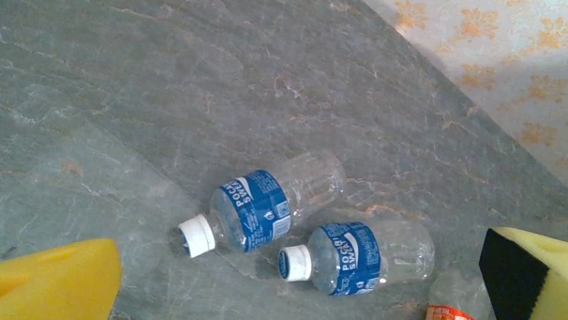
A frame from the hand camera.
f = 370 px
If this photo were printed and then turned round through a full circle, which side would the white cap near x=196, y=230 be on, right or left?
left
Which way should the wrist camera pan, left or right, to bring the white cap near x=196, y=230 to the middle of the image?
left
